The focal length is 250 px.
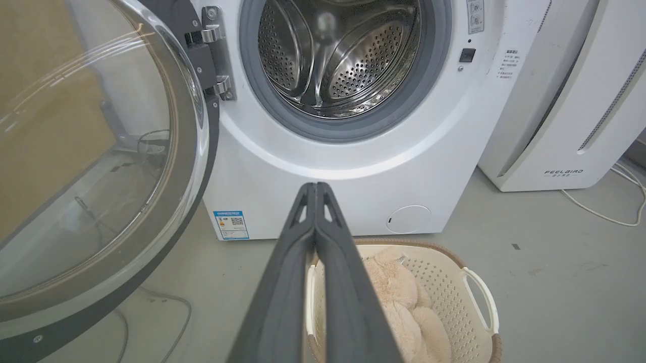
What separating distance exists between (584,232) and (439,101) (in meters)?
0.718

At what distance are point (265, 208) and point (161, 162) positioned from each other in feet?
0.955

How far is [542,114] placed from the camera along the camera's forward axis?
2.242ft

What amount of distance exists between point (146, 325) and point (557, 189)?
4.350 feet

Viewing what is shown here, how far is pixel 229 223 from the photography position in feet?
2.035

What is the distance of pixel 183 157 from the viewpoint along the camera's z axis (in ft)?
1.093

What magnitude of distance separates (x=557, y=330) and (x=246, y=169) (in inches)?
30.25

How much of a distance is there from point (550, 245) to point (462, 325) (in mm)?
482

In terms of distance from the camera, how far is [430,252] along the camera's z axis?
50.9cm

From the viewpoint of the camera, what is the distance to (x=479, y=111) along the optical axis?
0.456 m

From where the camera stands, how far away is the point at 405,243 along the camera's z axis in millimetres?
515

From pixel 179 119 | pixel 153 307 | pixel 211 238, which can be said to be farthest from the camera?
pixel 211 238

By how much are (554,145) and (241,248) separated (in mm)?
968

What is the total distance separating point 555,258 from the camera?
0.648 meters

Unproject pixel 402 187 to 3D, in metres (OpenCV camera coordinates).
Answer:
(0.191, 0.029, 0.569)

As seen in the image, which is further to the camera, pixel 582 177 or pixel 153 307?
pixel 582 177

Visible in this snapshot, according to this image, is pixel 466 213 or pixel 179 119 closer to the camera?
pixel 179 119

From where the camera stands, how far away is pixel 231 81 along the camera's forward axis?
423mm

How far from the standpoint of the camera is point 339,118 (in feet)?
1.668

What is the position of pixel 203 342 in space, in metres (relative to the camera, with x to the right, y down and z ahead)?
(-0.242, 0.349, 0.501)

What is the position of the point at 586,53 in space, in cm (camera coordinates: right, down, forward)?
(63.7, -29.0, 54.0)

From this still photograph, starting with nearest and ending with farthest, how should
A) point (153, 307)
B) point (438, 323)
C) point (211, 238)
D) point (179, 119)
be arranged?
point (179, 119) → point (438, 323) → point (153, 307) → point (211, 238)

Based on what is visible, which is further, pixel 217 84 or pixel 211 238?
pixel 211 238
